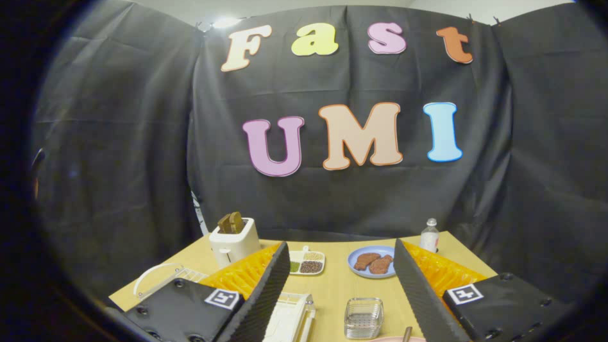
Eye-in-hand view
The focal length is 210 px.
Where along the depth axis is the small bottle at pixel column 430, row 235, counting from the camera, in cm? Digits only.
53.1

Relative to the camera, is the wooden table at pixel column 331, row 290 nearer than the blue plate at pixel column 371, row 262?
Yes.

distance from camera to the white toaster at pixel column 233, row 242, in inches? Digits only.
23.5

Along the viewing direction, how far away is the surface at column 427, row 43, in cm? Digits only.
71.4

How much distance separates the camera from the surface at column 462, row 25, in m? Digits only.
0.619

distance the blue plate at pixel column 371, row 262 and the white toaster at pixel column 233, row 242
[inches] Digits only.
18.0

